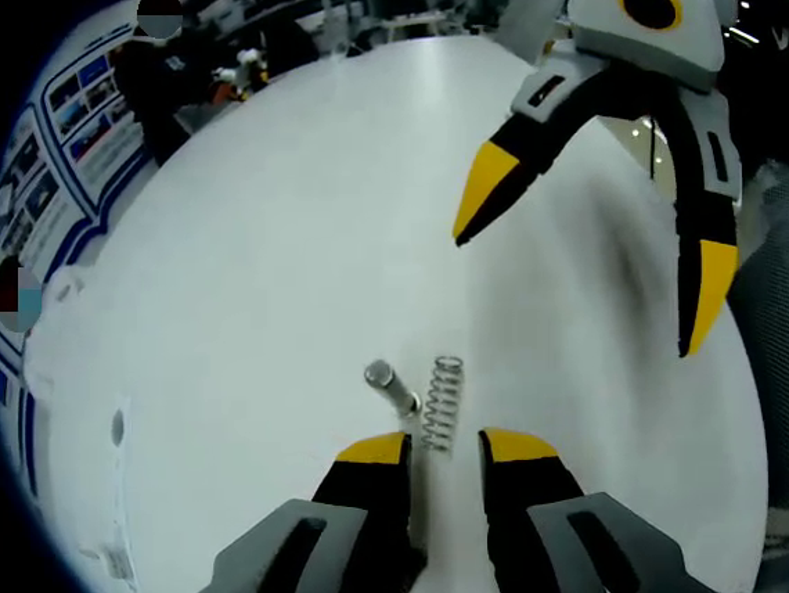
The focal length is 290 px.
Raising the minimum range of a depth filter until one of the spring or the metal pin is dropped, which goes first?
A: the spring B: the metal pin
B

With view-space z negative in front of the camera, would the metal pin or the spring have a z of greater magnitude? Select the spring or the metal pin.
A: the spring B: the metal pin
A

